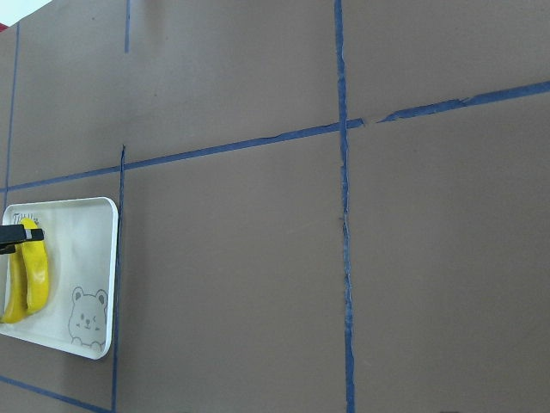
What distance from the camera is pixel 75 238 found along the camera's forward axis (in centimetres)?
72.5

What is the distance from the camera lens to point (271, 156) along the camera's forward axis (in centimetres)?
51.5

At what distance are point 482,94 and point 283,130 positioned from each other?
0.747 ft

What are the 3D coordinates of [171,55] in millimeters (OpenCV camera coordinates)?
(-167, -239, 635)

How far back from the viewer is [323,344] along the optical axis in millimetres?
452

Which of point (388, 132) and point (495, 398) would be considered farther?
point (388, 132)

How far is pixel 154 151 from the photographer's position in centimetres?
63.6

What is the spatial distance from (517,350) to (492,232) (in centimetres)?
10.7

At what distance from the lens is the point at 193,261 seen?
0.569 metres

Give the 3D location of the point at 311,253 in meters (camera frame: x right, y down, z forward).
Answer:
(0.042, 0.057, 0.472)

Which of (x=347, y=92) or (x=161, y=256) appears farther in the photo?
(x=161, y=256)

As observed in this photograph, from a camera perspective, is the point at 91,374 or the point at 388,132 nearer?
the point at 388,132

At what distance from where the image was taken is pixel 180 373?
56.2cm

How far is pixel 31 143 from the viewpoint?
33.35 inches

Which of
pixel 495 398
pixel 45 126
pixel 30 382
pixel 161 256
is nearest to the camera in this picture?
pixel 495 398

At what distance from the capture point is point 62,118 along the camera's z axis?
31.13 inches

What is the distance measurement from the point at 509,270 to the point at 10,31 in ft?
3.748

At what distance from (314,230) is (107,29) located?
1.867 feet

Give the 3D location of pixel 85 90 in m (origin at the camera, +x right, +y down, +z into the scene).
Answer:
(-0.363, -0.218, 0.757)

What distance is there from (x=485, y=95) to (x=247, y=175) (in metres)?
0.292

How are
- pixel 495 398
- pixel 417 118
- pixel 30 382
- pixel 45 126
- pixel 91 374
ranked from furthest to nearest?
pixel 45 126 → pixel 30 382 → pixel 91 374 → pixel 417 118 → pixel 495 398

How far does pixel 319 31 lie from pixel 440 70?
0.162 meters

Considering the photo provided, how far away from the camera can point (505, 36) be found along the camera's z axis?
38.3 cm
